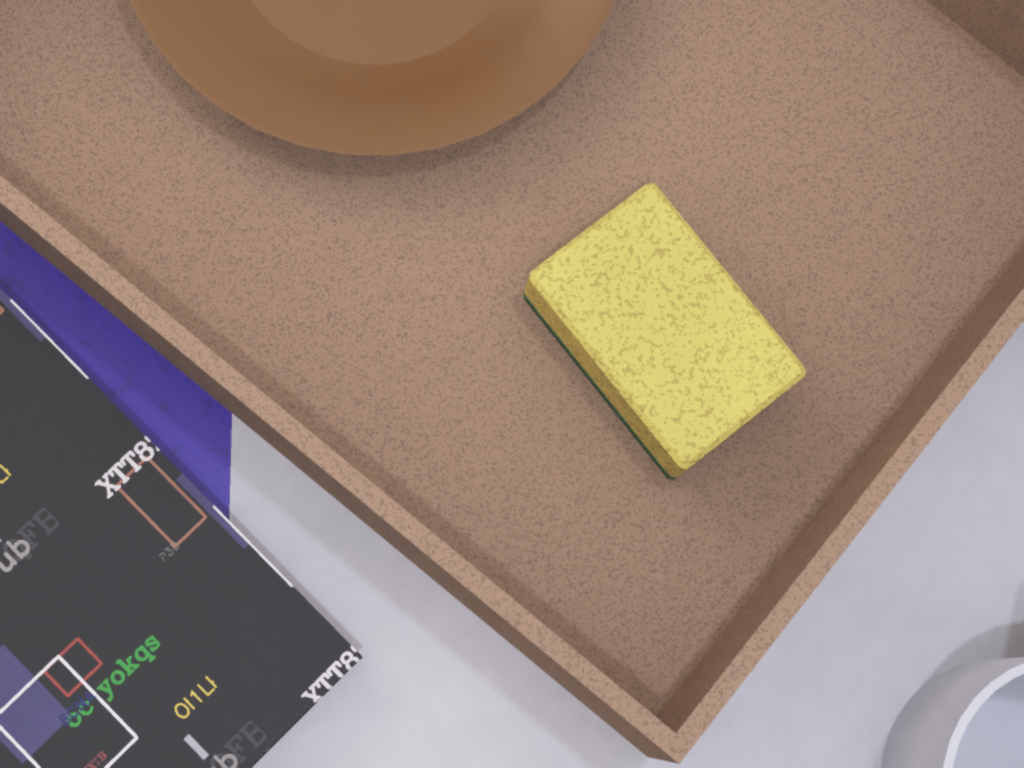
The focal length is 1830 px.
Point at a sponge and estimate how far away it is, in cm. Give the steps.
Position in the image: (661, 330)
Edge pixels: (583, 232), (739, 427)
Size in the image = √((739 − 583)² + (427 − 232)²) = 250 px
Real size ≈ 8.8 cm
Depth = focal length × real size ÷ size in the image = 1830 × 8.8 ÷ 250 = 64.4 cm
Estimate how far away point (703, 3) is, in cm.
70.2
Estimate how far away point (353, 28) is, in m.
0.687
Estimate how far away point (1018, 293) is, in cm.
61.6
